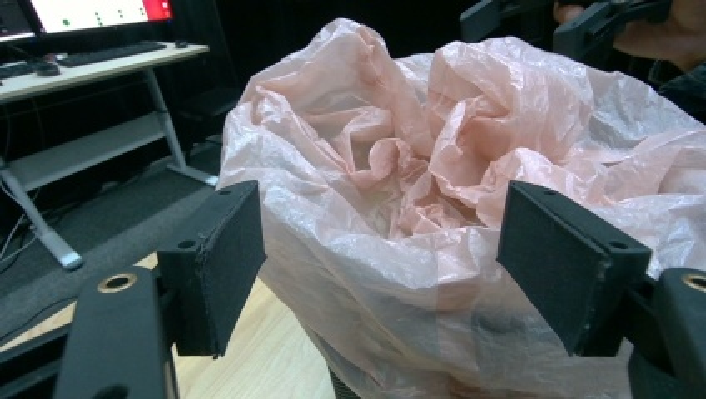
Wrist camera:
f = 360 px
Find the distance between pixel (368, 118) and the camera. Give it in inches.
Around 8.4 in
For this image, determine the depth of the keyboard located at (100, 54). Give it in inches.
Around 60.0 in
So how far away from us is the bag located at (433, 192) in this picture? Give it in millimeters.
Around 202 mm
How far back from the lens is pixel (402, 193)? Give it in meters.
Around 0.215 m
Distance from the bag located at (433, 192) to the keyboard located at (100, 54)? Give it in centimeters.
Around 183.5 cm
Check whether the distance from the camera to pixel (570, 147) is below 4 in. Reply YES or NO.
NO
